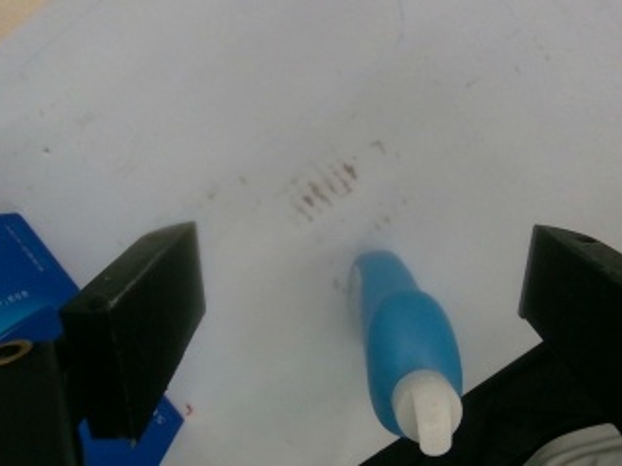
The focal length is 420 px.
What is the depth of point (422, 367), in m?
0.217
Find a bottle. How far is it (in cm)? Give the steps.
Location: (411, 346)
Edges: (369, 361), (456, 342)
Span in the image = sqrt((456 - 369)^2 + (361 - 342)^2) = 89 px
Physical span: about 4.9 cm
Distance from the camera = focal length * physical span / span in the image = 420 * 4.9 / 89 = 23.1 cm
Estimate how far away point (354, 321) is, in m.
0.393
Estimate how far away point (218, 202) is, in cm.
37.7
